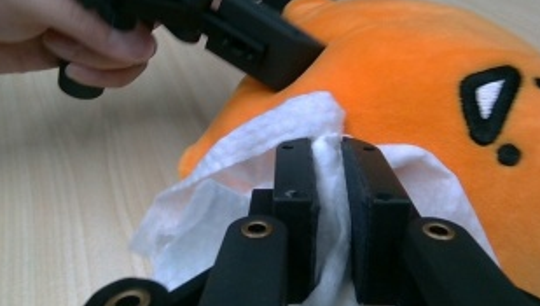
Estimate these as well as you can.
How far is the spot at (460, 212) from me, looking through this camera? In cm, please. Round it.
approx. 9 cm
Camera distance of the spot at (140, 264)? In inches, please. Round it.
approx. 7 in
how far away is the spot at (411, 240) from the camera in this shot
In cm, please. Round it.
approx. 6 cm
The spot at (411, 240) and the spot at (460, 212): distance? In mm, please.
approx. 30 mm
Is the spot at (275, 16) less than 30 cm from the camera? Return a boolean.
true
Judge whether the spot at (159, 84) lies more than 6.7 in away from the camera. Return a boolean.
true
